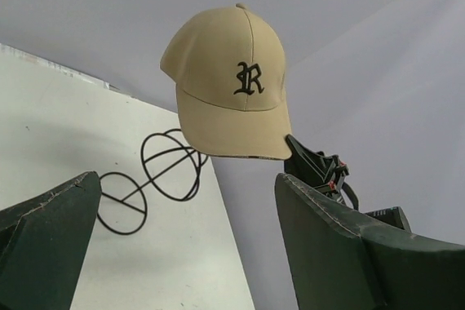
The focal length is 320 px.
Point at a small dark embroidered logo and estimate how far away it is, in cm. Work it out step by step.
Location: (248, 76)
Edges: (248, 95), (250, 66)
Apparent size = sqrt((250 - 248)^2 + (95 - 66)^2) = 29 px
Physical size: about 3.8 cm
Distance from the camera = focal length * physical size / apparent size = 320 * 3.8 / 29 = 41.9 cm
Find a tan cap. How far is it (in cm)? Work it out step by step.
Location: (224, 59)
Edges: (176, 88), (284, 79)
Apparent size = sqrt((284 - 176)^2 + (88 - 79)^2) = 108 px
Physical size: about 15.7 cm
Distance from the camera = focal length * physical size / apparent size = 320 * 15.7 / 108 = 46.5 cm
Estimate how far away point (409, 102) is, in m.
0.772
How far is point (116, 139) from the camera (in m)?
0.787
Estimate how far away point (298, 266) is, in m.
0.116
